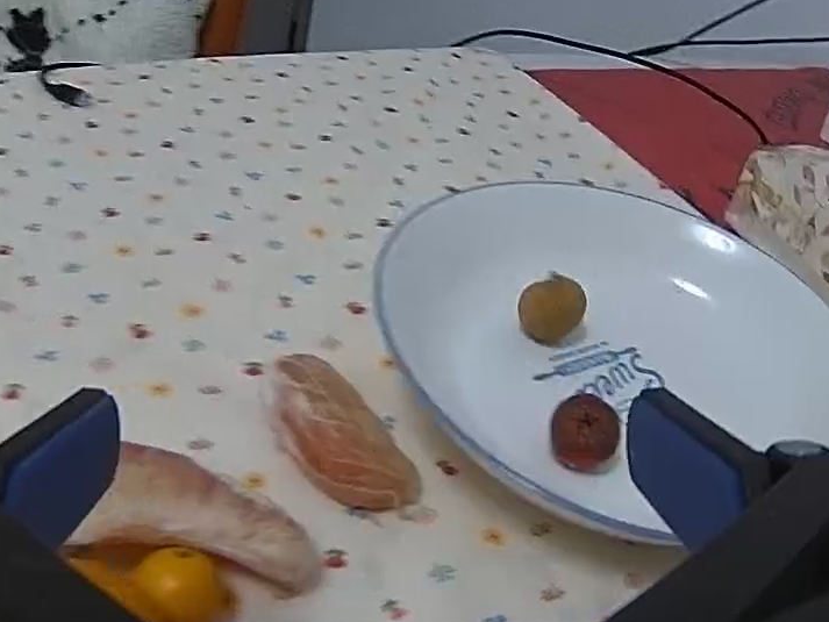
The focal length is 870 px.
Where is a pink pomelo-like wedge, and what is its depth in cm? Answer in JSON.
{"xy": [219, 517], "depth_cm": 22.5}
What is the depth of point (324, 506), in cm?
26.1
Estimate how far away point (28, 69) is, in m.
0.764
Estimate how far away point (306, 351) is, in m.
0.322
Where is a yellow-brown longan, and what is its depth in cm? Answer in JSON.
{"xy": [552, 309], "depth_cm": 33.1}
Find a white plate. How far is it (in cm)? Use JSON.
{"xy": [735, 256], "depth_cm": 37.0}
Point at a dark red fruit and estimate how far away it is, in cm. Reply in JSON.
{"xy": [584, 433], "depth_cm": 27.5}
